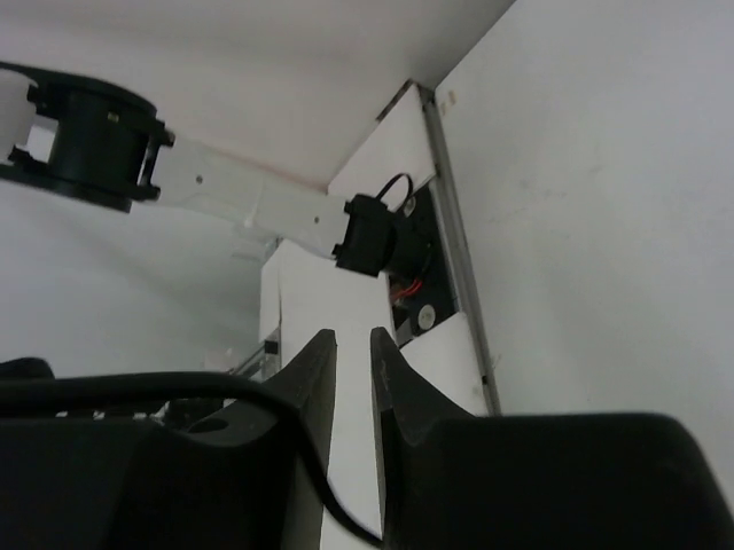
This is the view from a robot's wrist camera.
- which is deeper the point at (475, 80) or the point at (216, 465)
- The point at (475, 80).
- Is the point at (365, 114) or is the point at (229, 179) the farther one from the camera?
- The point at (365, 114).
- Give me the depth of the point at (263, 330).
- Approx. 103.4 centimetres.
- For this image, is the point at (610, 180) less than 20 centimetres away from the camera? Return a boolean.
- False
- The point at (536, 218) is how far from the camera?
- Approx. 44.9 centimetres.
